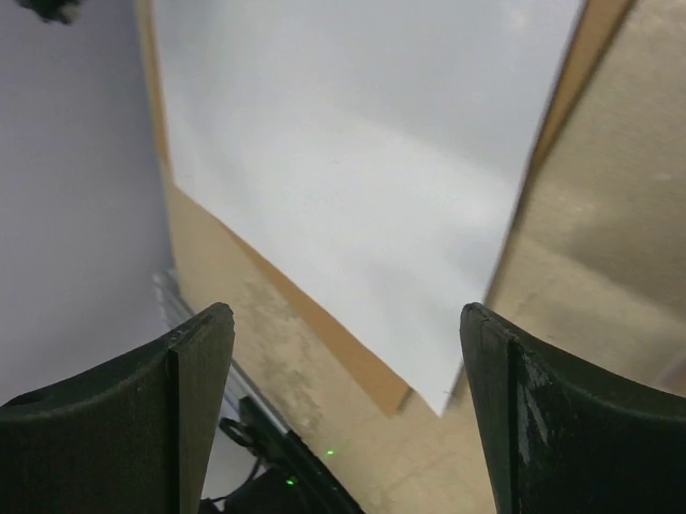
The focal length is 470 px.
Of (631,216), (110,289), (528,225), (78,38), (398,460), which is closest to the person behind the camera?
(631,216)

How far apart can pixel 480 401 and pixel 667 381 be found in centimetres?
6.9

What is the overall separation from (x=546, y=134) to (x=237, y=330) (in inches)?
13.50

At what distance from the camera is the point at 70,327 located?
1.720 feet

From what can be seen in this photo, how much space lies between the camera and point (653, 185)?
13.1cm

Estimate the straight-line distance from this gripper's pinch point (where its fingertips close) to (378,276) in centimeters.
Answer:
9.0

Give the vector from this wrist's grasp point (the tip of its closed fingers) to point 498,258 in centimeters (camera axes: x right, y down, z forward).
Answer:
(6.0, -1.7, 3.1)

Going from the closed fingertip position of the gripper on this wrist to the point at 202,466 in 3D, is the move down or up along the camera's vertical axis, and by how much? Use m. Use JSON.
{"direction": "down", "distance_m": 0.036}

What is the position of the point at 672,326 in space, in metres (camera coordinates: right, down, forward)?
(0.101, 0.021, 0.140)

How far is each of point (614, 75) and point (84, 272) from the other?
51.8cm

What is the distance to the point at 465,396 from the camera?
0.22 m

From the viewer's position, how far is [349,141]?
0.22 meters

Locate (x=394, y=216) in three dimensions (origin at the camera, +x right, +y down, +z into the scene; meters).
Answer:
(0.024, -0.018, 0.214)

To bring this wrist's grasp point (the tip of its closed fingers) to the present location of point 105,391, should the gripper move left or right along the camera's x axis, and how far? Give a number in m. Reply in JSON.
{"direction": "left", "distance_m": 0.041}

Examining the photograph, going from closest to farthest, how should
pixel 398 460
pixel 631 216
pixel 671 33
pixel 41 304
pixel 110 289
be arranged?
pixel 671 33, pixel 631 216, pixel 398 460, pixel 41 304, pixel 110 289

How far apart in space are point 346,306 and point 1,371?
44.1 cm

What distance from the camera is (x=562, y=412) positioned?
0.08 metres

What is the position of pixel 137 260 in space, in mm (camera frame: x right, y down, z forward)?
(-236, 4, 538)

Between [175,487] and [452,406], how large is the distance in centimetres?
16.2

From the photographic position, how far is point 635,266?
0.14 meters

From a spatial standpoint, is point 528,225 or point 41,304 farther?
point 41,304

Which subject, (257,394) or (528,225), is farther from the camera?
(257,394)

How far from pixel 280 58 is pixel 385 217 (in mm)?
100

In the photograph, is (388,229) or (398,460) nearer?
(388,229)

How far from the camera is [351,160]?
22.4 cm

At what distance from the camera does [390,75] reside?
7.42 inches

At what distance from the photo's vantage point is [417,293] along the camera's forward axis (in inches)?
8.64
